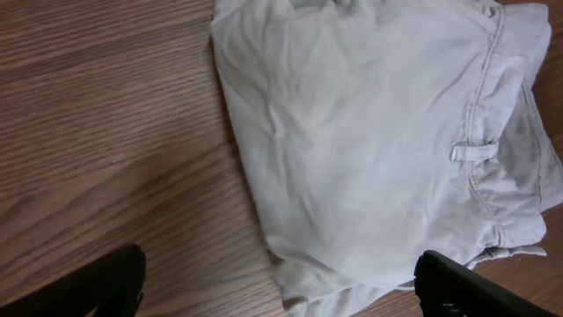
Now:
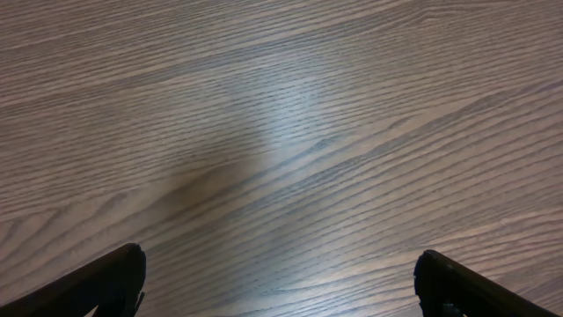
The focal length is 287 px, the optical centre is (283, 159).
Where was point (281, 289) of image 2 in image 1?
[220, 279]
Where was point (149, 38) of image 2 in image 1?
[43, 20]
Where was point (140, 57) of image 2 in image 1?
[34, 43]
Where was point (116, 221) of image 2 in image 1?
[25, 227]
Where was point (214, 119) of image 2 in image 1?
[129, 108]
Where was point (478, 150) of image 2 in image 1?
hidden
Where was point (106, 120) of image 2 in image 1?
out of view
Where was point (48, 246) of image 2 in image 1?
out of view
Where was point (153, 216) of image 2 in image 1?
[70, 217]
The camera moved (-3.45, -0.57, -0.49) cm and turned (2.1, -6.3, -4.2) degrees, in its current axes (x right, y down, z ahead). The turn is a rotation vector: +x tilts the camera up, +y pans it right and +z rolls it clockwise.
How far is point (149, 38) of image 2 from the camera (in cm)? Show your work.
Same point in image 1: (43, 20)
Lens distortion: small
Without the rotation = (43, 20) rotated by (-2.1, 6.3, 4.2) degrees = (105, 28)
Shift in x = 105 - 149 = -44 px
Pixels from centre = 105 - 283 = -178 px
Depth = (focal length * move right - pixels from centre * move ahead) / shift = (287 * (-3.45) - (-178) * (-0.49)) / (-44) = (-990.15 - 87.22) / (-44) = -1077.37 / (-44) = 24.5 cm
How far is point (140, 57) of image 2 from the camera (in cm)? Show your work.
Same point in image 1: (34, 43)
Lens distortion: small
Without the rotation = (34, 43) rotated by (-2.1, 6.3, 4.2) degrees = (95, 49)
Shift in x = 95 - 140 = -45 px
Pixels from centre = 95 - 283 = -188 px
Depth = (focal length * move right - pixels from centre * move ahead) / shift = (287 * (-3.45) - (-188) * (-0.49)) / (-45) = (-990.15 - 92.12) / (-45) = -1082.27 / (-45) = 24.1 cm
